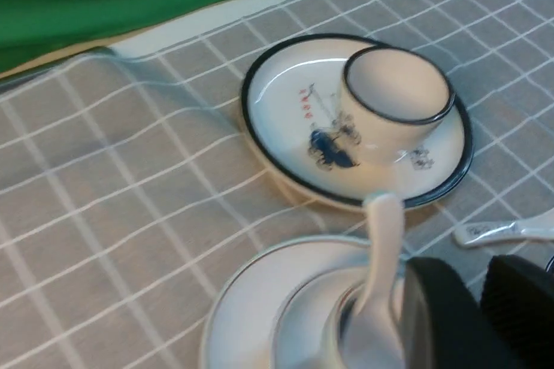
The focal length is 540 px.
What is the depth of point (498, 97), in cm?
49.2
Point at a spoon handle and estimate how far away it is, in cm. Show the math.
Position in the image: (480, 233)
Endpoints: (454, 236), (520, 228)
Span in the image = sqrt((520 - 454)**2 + (236 - 228)**2) = 66 px
Actual span ~ 5.1 cm
Depth = focal length * actual span / span in the image = 540 * 5.1 / 66 = 41.7 cm
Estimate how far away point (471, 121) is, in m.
0.473
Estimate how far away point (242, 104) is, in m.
0.422
